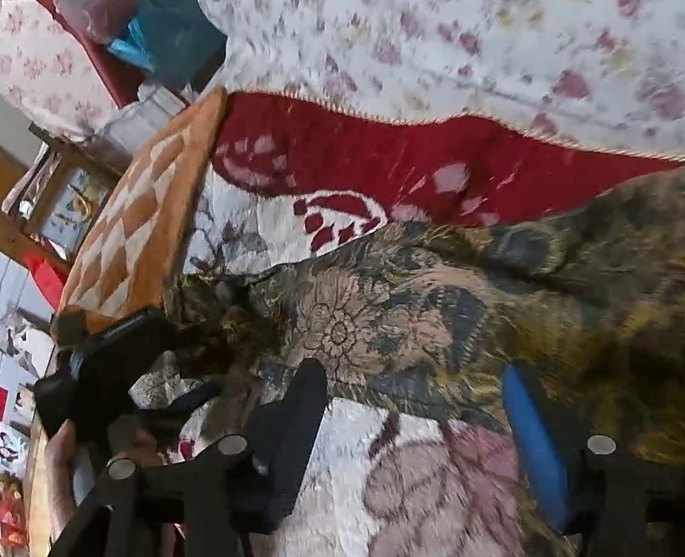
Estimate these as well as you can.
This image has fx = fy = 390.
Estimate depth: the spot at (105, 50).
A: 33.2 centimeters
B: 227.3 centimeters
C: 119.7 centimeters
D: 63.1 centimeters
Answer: D: 63.1 centimeters
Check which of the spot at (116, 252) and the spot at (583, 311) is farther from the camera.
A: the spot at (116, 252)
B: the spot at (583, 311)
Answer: A: the spot at (116, 252)
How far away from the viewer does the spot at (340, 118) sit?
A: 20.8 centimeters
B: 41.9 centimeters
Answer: B: 41.9 centimeters
